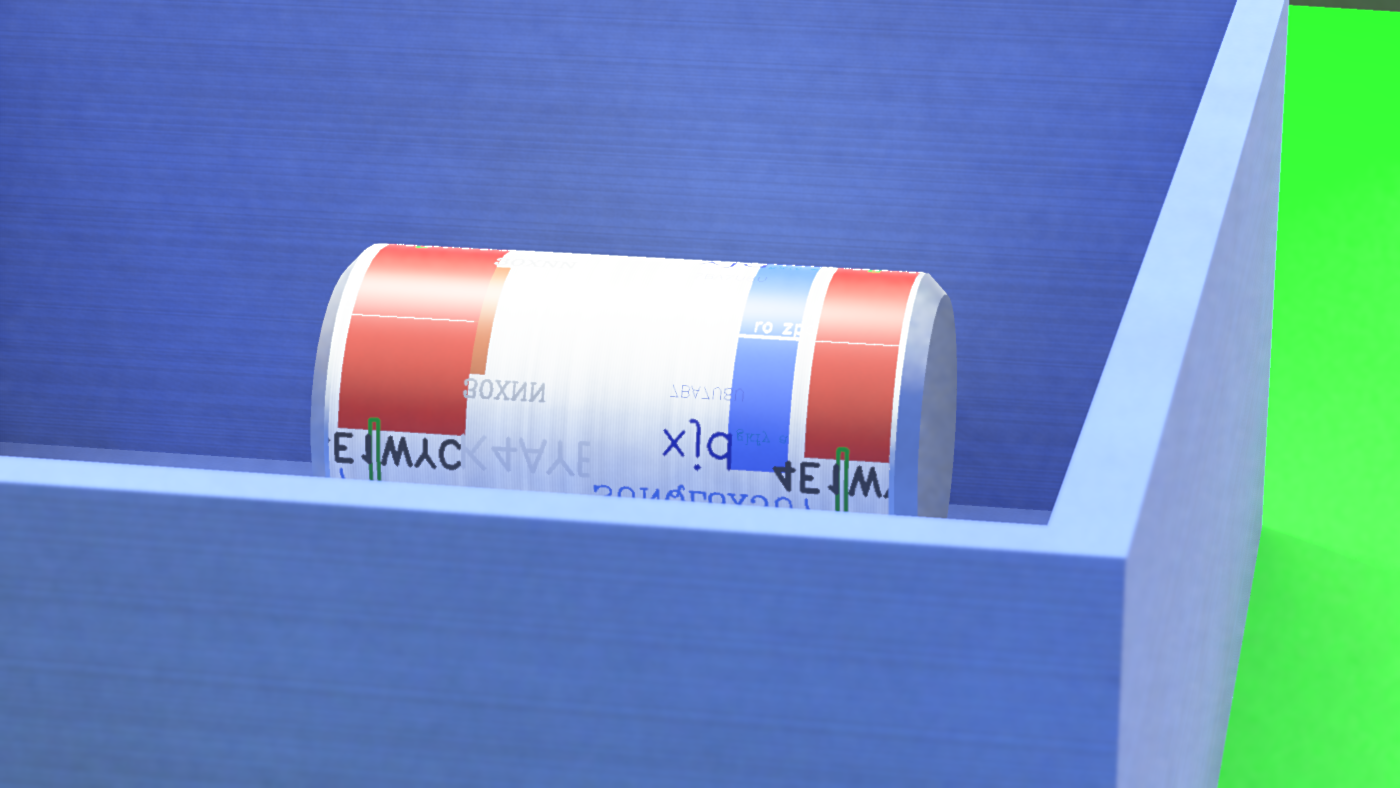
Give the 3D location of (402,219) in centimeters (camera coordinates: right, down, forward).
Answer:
(-6.6, -3.9, 80.4)

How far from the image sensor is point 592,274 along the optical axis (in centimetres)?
72.4

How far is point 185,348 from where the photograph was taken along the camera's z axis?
82.2cm

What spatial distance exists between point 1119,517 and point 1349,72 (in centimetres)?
95.5

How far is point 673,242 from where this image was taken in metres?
0.793

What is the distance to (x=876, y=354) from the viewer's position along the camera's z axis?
0.700 m

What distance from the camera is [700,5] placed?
778mm

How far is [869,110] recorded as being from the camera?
776 millimetres

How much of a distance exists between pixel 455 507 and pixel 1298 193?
2.487ft

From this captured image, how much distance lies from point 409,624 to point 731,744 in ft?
0.125

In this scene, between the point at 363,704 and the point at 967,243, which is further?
the point at 967,243

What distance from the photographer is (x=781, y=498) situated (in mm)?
702

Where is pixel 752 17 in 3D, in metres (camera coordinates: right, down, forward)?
(0.011, -0.081, 0.776)

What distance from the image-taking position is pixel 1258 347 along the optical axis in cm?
71.1

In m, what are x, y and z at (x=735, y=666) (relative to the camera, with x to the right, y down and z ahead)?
(0.004, 0.030, 0.395)

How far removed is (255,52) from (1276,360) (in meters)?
0.285

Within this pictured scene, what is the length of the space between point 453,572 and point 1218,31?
39.5 centimetres

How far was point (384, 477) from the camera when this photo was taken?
2.355 ft

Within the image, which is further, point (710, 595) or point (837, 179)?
point (837, 179)

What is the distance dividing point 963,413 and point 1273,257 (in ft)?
0.251
